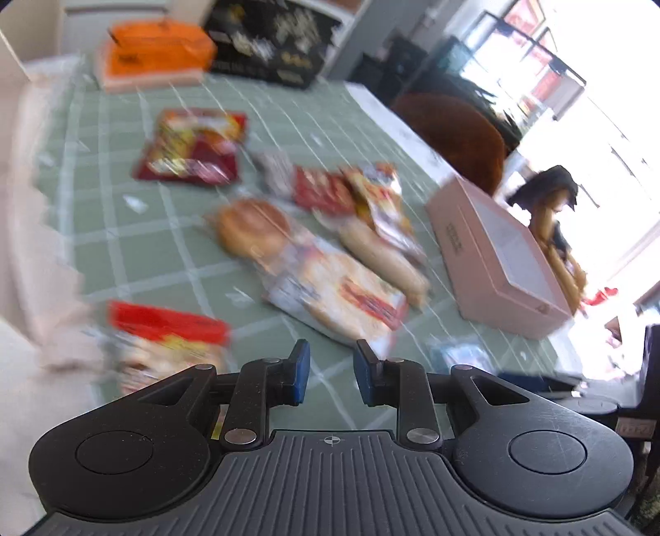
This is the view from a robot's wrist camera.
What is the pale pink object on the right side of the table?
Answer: It is an open pink box.
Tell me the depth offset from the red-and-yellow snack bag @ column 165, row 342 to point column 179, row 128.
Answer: by 4.0 inches
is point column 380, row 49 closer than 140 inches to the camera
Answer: Yes
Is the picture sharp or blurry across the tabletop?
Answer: Blurry, with bright light at right.
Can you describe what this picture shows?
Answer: A black gripper with blue-tipped fingers faces a table with a green checked covering, where packaged snacks, bread and a pink box are scattered.
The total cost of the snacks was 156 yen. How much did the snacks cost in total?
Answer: The snacks cost 156 yen in total.
